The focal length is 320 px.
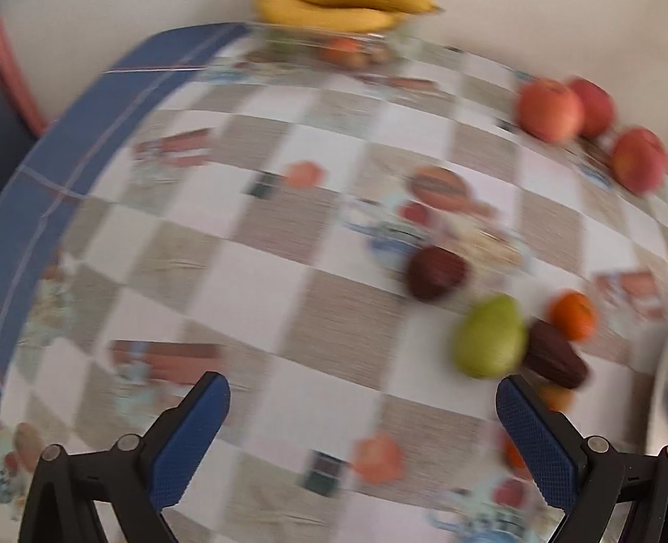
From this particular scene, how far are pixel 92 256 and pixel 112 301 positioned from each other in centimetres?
5.5

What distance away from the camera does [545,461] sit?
6.2 cm

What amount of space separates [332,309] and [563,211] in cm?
20.8

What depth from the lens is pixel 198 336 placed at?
18.8 cm

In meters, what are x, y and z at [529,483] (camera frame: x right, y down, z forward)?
(0.120, 0.133, 0.140)

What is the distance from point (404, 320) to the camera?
191 mm

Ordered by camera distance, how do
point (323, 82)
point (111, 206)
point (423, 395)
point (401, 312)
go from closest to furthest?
point (423, 395)
point (401, 312)
point (111, 206)
point (323, 82)

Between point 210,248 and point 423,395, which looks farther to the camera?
point 210,248

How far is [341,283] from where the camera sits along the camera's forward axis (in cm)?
20.2

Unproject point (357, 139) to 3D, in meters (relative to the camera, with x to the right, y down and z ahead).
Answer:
(0.018, -0.110, 0.251)

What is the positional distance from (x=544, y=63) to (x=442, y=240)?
0.346 metres

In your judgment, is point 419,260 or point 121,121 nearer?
point 419,260

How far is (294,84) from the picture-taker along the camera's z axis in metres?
0.293

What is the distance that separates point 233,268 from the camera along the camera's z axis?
208 mm

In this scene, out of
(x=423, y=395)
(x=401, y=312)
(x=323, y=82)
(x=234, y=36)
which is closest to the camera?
(x=423, y=395)

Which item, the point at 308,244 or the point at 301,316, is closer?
the point at 301,316

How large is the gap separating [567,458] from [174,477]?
101 mm

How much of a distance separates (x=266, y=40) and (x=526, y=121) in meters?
0.312

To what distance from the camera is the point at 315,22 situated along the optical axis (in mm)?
262

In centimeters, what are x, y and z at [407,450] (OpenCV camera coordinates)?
(4.0, 10.1, 15.7)

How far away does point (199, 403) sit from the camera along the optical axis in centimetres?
8.5

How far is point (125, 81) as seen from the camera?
345 mm

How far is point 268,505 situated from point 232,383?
7.6 cm
